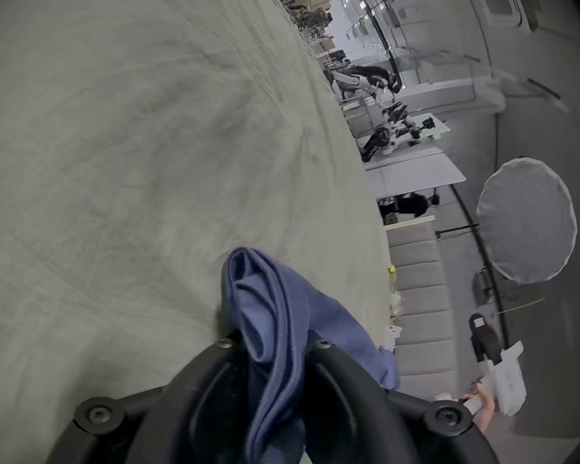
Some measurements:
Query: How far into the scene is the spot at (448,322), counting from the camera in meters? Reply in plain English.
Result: Around 0.880 m.
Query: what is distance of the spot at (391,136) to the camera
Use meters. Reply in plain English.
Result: It's 2.414 m away.
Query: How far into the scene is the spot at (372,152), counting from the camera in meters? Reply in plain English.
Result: 2.788 m, roughly.
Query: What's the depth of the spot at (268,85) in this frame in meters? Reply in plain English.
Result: The depth is 0.201 m.
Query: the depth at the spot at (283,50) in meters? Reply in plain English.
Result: I'd estimate 0.295 m.
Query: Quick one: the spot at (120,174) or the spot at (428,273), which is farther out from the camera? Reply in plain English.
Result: My answer is the spot at (428,273).
